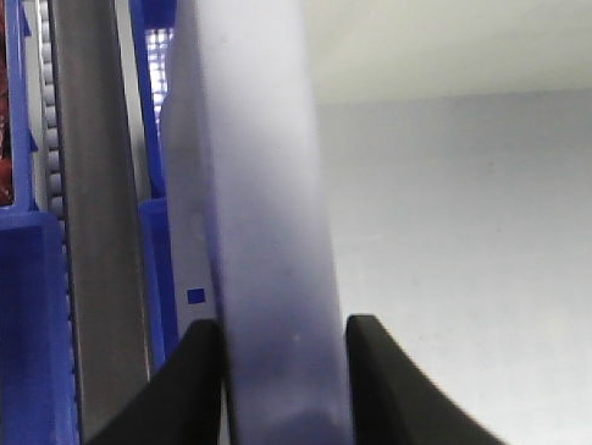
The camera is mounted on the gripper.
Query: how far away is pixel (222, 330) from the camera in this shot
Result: 87 millimetres
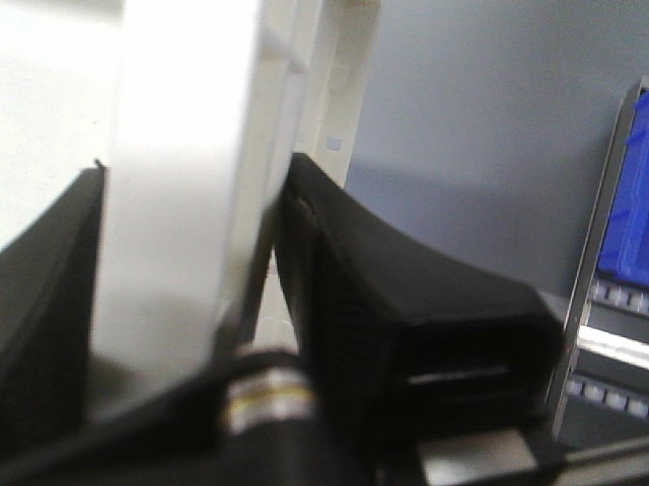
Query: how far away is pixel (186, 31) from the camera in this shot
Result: 67 millimetres
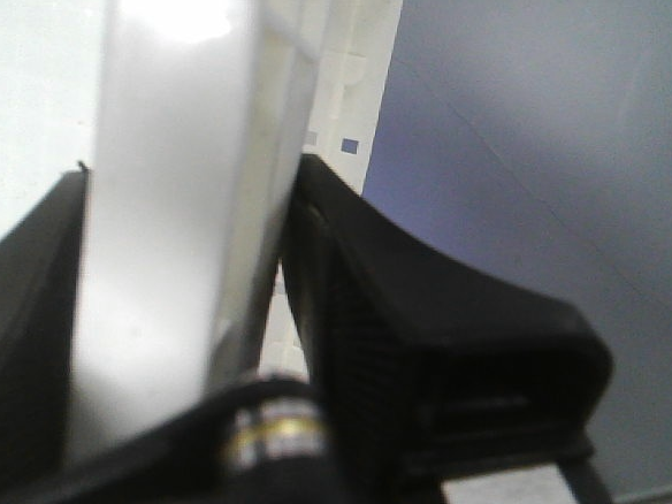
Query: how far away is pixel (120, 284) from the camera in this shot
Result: 78 millimetres
